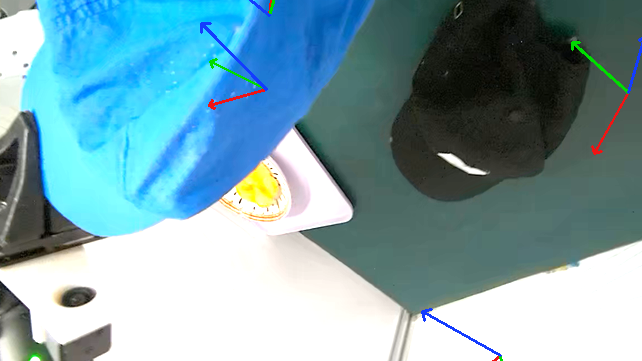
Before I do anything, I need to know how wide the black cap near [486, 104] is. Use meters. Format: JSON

{"value_m": 0.183}

